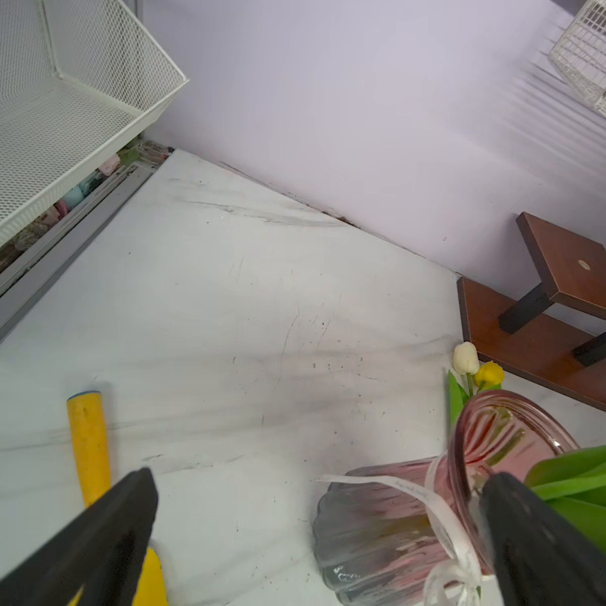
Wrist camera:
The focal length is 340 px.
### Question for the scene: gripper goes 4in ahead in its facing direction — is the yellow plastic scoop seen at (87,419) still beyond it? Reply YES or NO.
YES

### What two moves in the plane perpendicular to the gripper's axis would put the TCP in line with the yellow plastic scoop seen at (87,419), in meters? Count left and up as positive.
(0.194, -0.121)

